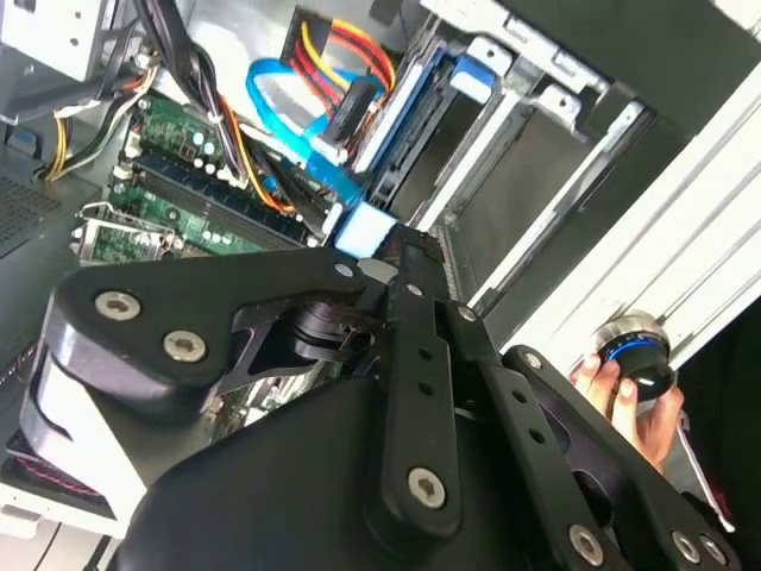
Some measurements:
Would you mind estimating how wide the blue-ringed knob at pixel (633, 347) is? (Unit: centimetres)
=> Best guess: 7.6 cm.
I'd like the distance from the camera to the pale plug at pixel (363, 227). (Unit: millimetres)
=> Its depth is about 221 mm.
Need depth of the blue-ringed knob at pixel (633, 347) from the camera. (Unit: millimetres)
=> I'd estimate 417 mm.
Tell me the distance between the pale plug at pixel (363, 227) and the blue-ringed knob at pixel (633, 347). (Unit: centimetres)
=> Best guess: 31.7 cm.
